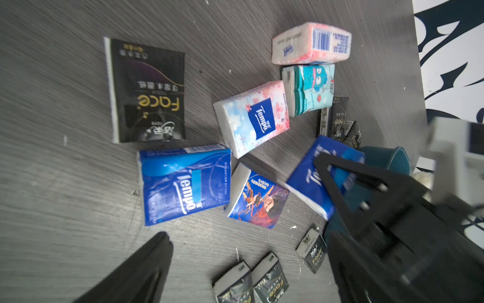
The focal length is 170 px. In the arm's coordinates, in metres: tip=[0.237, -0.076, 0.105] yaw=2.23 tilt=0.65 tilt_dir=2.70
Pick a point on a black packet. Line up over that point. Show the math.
Black packet: at (232, 288)
Going straight down, the gripper lands at: (204, 195)
Gap right in the image ≈ 0.032 m
Gap up in the image ≈ -0.122 m
Image right, in the arm's axes = (cos(yaw), sin(yaw)) = (cos(2.23), sin(2.23)) = (-0.612, 0.790)
Image up, in the arm's axes = (-sin(yaw), cos(yaw)) = (-0.790, -0.612)
Move = gap right * image right + gap up * image up = 0.032 * (-0.612, 0.790) + (-0.122) * (-0.790, -0.612) = (0.077, 0.100) m
New position = tip + move = (0.237, -0.076) + (0.077, 0.100) = (0.314, 0.024) m
Length of the move = sqrt(0.077^2 + 0.100^2) = 0.126 m
Lined up before moving (within 0.02 m)? 0.126 >= 0.02, so no
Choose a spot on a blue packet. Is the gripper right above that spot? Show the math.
Blue packet: at (185, 176)
Going straight down, the gripper lands at: (204, 195)
Gap right in the image ≈ -0.015 m
Gap up in the image ≈ 0.020 m
Image right, in the arm's axes = (cos(yaw), sin(yaw)) = (cos(2.23), sin(2.23)) = (-0.612, 0.790)
Image up, in the arm's axes = (-sin(yaw), cos(yaw)) = (-0.790, -0.612)
Move = gap right * image right + gap up * image up = -0.015 * (-0.612, 0.790) + 0.020 * (-0.790, -0.612) = (-0.007, -0.024) m
New position = tip + move = (0.237, -0.076) + (-0.007, -0.024) = (0.230, -0.100) m
Length of the move = sqrt((-0.007)^2 + (-0.024)^2) = 0.025 m
Lined up (within 0.02 m)? 0.025 >= 0.02, so no
